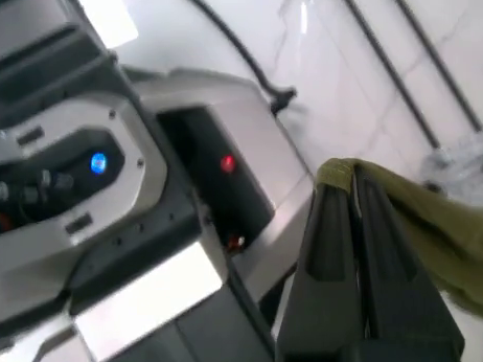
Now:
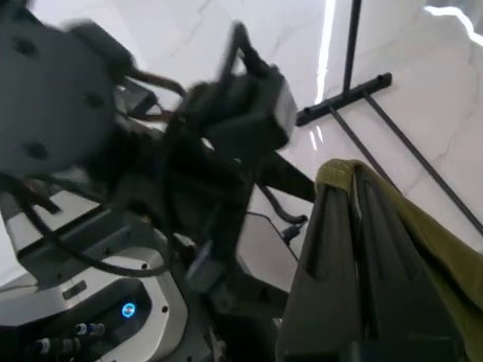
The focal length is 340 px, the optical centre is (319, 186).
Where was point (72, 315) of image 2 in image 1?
[30, 164]
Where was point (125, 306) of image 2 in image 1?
[95, 156]
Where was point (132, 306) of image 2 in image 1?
[102, 157]
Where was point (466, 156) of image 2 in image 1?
[472, 41]
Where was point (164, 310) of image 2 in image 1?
[140, 163]
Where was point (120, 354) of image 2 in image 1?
[93, 206]
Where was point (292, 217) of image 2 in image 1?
[279, 88]
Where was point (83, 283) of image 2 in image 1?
[39, 128]
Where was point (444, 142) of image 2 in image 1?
[451, 23]
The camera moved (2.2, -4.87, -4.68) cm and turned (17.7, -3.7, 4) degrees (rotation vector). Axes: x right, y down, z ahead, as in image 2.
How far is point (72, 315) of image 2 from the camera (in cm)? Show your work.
In image 1: (30, 164)
Lens distortion: too large to triangulate
Estimated depth ≈ 38.8 cm
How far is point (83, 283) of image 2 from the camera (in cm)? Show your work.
In image 1: (39, 128)
Lens distortion: too large to triangulate
Estimated depth ≈ 40.1 cm
